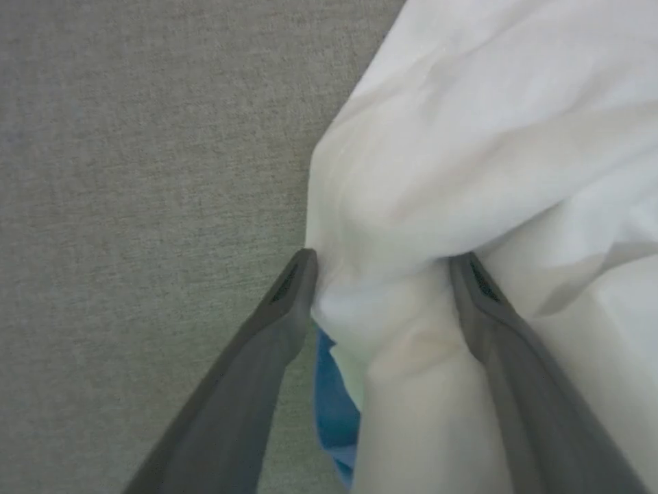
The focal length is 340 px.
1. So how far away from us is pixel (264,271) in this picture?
13.1 cm
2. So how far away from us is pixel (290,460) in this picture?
13.6 cm
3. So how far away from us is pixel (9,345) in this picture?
14.8 cm
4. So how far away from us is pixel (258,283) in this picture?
13.2 cm
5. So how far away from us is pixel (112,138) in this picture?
13.6 cm
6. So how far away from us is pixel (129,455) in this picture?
14.5 cm
